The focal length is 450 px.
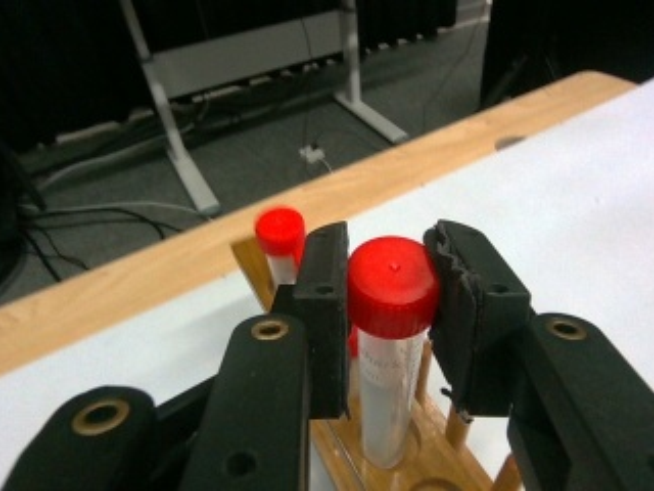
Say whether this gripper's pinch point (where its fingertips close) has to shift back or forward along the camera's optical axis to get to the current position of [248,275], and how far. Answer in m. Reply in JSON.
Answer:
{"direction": "forward", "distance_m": 0.122}

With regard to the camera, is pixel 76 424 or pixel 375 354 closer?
pixel 76 424

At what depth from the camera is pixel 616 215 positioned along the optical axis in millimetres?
362

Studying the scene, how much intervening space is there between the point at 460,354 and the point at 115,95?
2.112 m

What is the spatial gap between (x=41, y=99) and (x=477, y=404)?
209.8cm

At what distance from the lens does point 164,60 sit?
4.889 ft

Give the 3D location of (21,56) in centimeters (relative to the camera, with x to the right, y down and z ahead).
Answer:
(-109.9, -68.2, 164.9)

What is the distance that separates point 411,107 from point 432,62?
1.687 ft

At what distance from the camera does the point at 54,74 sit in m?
1.731

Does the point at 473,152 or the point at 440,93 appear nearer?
the point at 473,152

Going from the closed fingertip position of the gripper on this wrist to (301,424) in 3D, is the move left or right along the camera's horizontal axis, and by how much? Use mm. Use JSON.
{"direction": "left", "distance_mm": 18}

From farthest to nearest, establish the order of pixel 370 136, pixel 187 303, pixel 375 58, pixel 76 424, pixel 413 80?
pixel 375 58 > pixel 413 80 > pixel 370 136 > pixel 187 303 > pixel 76 424

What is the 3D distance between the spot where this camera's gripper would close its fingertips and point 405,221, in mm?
273

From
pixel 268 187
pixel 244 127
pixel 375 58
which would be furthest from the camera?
pixel 375 58

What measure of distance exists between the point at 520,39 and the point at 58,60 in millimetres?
1657

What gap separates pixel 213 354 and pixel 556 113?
491 millimetres

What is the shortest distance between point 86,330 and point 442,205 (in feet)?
1.013

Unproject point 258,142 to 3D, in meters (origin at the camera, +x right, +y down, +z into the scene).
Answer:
(-0.265, -0.403, 1.753)

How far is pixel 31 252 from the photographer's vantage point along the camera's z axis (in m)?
1.401

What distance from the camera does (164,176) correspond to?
1639mm

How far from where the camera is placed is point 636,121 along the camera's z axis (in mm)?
469

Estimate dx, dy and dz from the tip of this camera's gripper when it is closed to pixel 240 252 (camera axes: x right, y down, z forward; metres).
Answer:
(-0.062, -0.004, 0.132)

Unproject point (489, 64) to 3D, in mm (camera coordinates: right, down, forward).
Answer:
(545, -606, 1457)

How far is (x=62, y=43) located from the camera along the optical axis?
169.2cm

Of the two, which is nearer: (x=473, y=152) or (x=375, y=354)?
(x=375, y=354)

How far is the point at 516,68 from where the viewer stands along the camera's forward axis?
1.425 metres

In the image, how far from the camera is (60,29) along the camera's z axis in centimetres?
166.7
